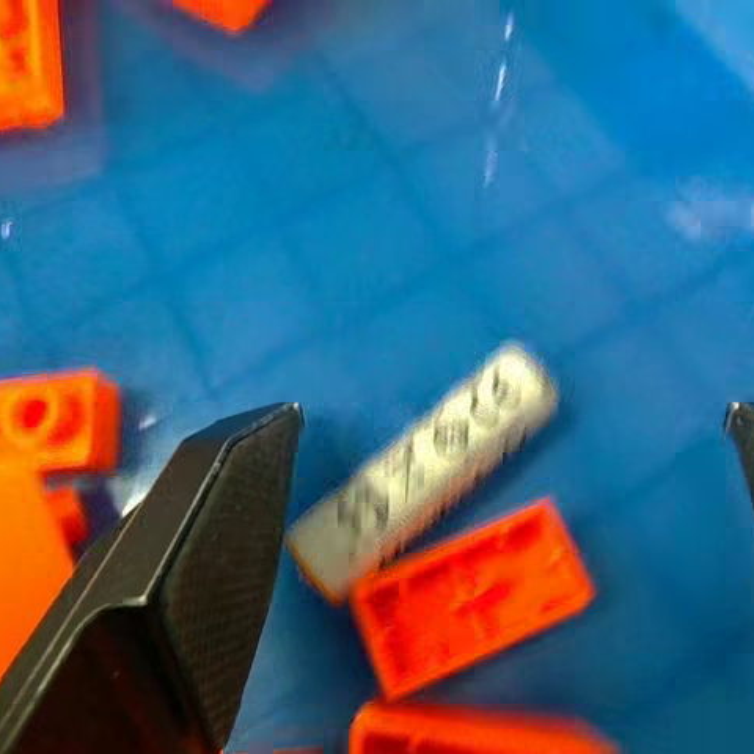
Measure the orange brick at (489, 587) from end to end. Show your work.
Actual span ≈ 3.6 cm
Edges: (366, 644), (575, 548)
Span in pixels = √((575 − 366)² + (644 − 548)²) = 230 px
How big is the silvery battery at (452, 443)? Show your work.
Actual span ≈ 5.4 cm
Edges: (305, 573), (540, 367)
Span in pixels = √((540 − 305)² + (573 − 367)²) = 313 px
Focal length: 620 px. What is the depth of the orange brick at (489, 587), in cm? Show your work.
Distance = focal length × actual span / span in pixels = 620 × 3.6 / 230 = 9.7 cm
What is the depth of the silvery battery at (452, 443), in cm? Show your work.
Distance = focal length × actual span / span in pixels = 620 × 5.4 / 313 = 10.7 cm
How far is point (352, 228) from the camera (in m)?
0.130
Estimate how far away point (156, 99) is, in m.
0.140
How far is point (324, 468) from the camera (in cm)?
11.1
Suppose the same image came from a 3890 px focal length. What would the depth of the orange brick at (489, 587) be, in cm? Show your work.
Distance = focal length × actual span / span in pixels = 3890 × 3.6 / 230 = 60.9 cm
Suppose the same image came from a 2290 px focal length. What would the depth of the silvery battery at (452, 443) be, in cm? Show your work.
Distance = focal length × actual span / span in pixels = 2290 × 5.4 / 313 = 39.5 cm
